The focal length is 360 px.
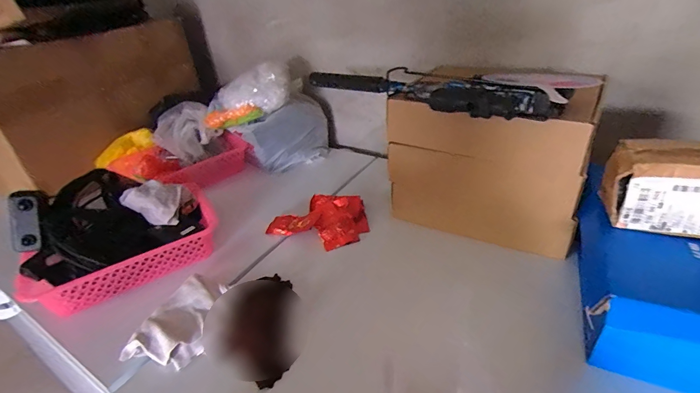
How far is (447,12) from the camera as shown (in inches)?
30.78

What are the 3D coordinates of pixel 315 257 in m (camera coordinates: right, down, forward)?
(-0.065, 0.113, 0.675)

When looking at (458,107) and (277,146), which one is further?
(277,146)

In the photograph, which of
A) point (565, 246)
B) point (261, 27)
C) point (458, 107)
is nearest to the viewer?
point (458, 107)

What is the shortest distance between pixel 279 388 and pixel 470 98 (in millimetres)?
498

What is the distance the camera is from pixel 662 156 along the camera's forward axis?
444 millimetres

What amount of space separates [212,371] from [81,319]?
0.878ft

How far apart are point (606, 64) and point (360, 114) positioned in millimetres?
587

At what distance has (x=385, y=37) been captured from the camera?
3.079 feet

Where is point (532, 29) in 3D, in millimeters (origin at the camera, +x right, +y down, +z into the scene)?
(370, -339, 737)

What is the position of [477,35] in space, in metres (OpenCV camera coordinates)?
(0.276, -0.347, 0.783)

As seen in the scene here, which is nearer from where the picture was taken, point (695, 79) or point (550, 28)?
point (695, 79)

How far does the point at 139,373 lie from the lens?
505 millimetres

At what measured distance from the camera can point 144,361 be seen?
0.522 m

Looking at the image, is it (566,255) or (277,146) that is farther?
(277,146)

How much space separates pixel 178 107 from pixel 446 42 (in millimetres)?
724

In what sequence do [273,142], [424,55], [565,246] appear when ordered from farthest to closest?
[273,142], [424,55], [565,246]

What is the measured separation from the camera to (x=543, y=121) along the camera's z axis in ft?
1.693

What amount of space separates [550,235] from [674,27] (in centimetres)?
40.9

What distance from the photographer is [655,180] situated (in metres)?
0.437

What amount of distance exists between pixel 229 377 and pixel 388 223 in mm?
389

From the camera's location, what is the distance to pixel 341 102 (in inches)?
42.00

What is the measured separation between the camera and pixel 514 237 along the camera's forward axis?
64.7 cm
